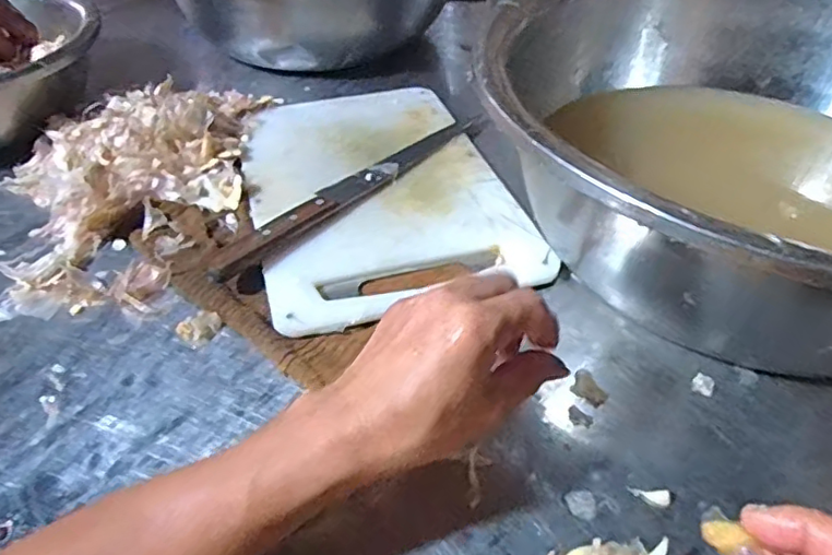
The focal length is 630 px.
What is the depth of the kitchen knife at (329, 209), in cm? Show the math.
Edges: (209, 273), (476, 117)
True size parallel to the image plane ≈ 29.8 cm
Apparent size = √((476 - 209)² + (273 - 117)²) = 309 px
Distance = focal length · true size / apparent size = 630 · 29.8 / 309 = 60.8 cm
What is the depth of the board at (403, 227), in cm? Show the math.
Edges: (268, 309), (555, 253)
True size parallel to the image plane ≈ 29.1 cm
Apparent size = √((555 - 268)² + (309 - 253)²) = 292 px
Distance = focal length · true size / apparent size = 630 · 29.1 / 292 = 62.8 cm
